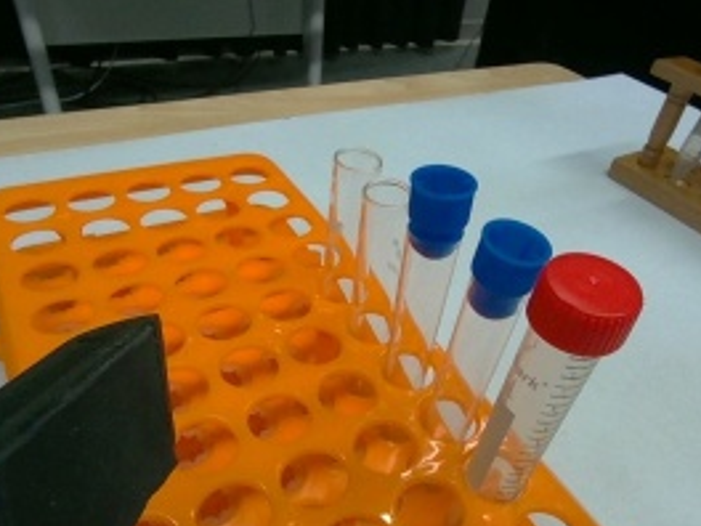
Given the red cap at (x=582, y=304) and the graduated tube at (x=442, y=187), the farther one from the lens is the graduated tube.
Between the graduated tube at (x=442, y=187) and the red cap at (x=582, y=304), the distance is 1.9 inches.
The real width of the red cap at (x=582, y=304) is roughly 0.8 inches.
